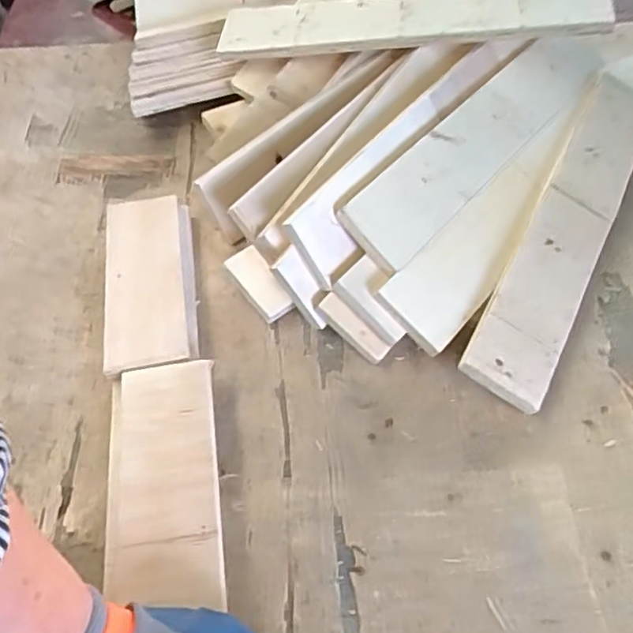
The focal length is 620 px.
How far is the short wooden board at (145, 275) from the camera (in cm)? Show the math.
Edges: (143, 199), (151, 366)
Real span ~ 15.2 cm
Span in pixels = sqrt((151 - 143)**2 + (366 - 199)**2) = 167 px
Depth = focal length * real span / span in pixels = 620 * 15.2 / 167 = 56.4 cm
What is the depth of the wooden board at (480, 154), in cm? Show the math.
Edges: (364, 248), (572, 41)
Real span ~ 27.4 cm
Span in pixels = sqrt((572 - 364)**2 + (248 - 41)**2) = 293 px
Depth = focal length * real span / span in pixels = 620 * 27.4 / 293 = 58.0 cm
